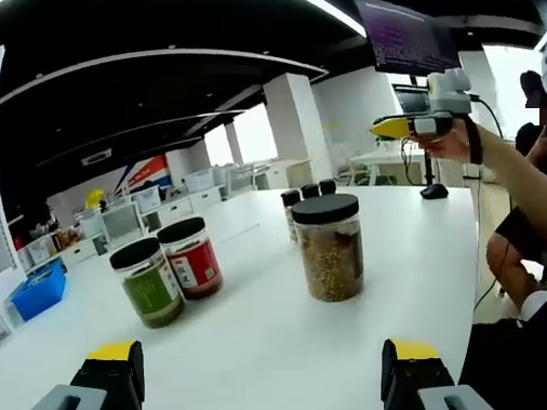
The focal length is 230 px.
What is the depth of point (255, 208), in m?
0.92
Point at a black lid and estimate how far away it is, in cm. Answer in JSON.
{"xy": [332, 208], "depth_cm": 24.3}
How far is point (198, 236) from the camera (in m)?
0.35
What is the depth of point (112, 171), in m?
5.57
